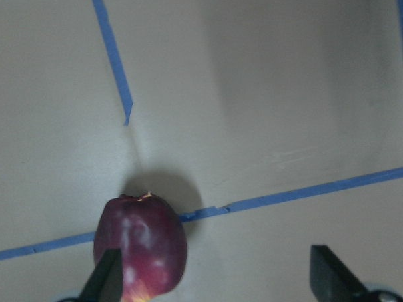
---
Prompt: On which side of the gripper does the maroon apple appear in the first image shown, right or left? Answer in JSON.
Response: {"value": "left"}

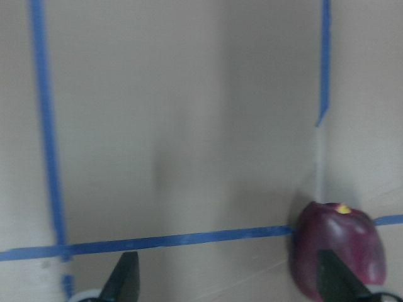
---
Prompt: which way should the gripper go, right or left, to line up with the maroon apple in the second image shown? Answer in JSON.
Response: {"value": "right"}

